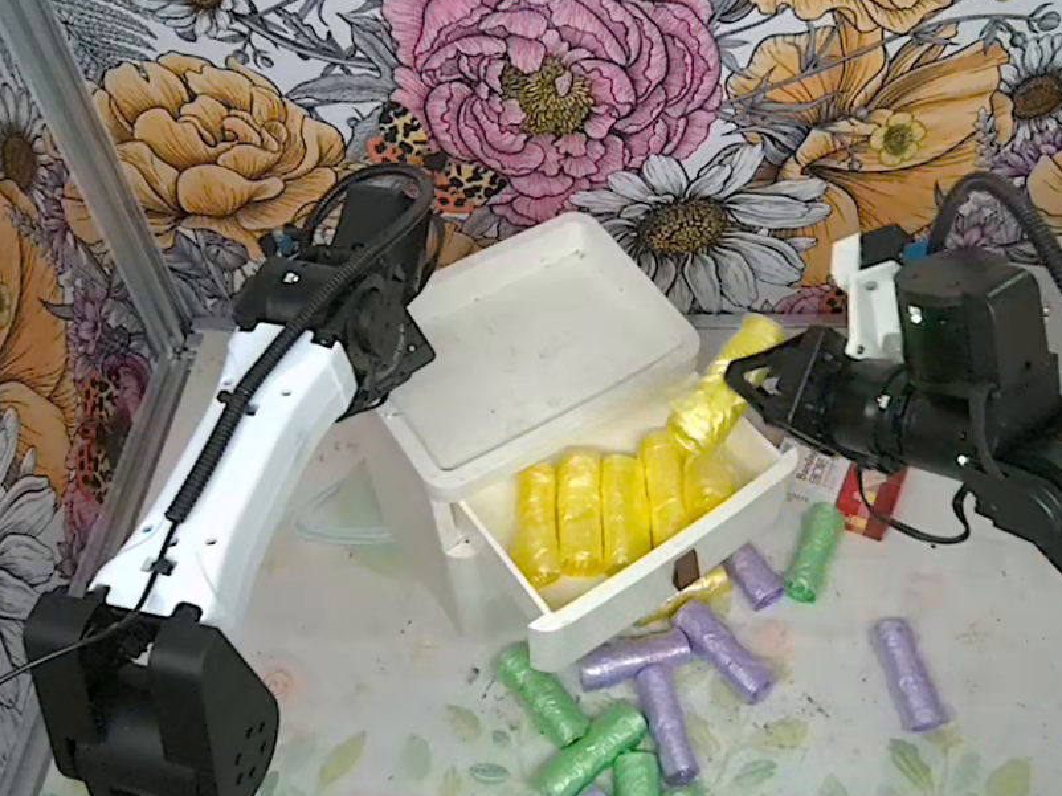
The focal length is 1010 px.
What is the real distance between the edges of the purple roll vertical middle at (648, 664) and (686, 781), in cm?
10.9
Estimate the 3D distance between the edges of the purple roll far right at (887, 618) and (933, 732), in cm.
10.8
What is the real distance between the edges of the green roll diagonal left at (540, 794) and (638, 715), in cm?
10.6
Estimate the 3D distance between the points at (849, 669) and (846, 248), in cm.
47.1
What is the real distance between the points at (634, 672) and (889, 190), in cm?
61.1
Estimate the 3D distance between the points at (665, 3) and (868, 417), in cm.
56.1
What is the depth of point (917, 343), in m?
0.527
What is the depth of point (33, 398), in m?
0.986
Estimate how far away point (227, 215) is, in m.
1.153
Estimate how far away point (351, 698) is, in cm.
93.0
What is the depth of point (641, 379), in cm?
84.9
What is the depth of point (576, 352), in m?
0.871
